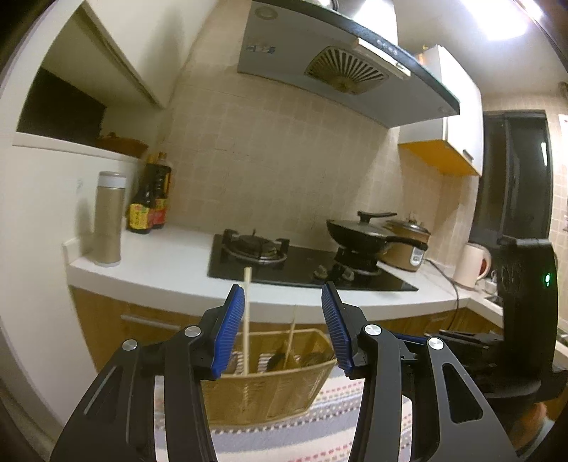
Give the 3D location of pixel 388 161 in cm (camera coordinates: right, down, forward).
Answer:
(60.4, -42.7, 110.7)

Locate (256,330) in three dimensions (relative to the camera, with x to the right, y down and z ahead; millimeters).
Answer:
(-61, 207, 445)

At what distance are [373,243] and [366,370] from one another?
72.9 cm

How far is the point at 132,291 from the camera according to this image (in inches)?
13.70

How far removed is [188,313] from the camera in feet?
1.28

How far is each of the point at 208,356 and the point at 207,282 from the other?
1.346 feet

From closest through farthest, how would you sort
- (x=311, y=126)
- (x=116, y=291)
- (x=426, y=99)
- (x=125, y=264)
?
(x=116, y=291)
(x=125, y=264)
(x=426, y=99)
(x=311, y=126)

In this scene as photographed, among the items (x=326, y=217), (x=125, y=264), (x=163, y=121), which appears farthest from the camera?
(x=326, y=217)

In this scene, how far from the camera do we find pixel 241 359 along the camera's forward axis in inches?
10.67

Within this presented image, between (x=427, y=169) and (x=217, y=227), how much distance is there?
1.36m

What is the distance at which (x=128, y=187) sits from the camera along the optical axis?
606 mm

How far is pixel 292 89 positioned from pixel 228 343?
1.10 metres

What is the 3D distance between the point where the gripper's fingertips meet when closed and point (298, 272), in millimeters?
516

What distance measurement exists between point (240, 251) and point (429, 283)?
2.748ft

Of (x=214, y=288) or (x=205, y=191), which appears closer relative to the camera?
(x=214, y=288)

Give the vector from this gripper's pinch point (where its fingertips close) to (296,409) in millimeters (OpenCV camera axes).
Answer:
(19, 235, 128)

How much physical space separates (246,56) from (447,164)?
1.28 meters

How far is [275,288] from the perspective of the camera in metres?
0.51

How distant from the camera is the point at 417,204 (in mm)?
1238

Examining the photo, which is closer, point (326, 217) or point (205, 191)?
point (205, 191)

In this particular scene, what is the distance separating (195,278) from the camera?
17.71 inches

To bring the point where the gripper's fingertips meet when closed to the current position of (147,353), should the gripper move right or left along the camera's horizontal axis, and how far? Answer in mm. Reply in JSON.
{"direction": "left", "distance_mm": 53}

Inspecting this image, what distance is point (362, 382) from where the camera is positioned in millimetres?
355

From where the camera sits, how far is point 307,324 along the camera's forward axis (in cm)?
47.6

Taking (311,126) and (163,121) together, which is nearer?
(163,121)

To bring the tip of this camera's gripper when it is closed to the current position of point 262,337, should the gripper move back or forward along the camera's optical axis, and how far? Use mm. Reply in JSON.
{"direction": "forward", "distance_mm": 144}

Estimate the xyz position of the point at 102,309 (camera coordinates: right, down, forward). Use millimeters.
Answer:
(-406, 164, 341)
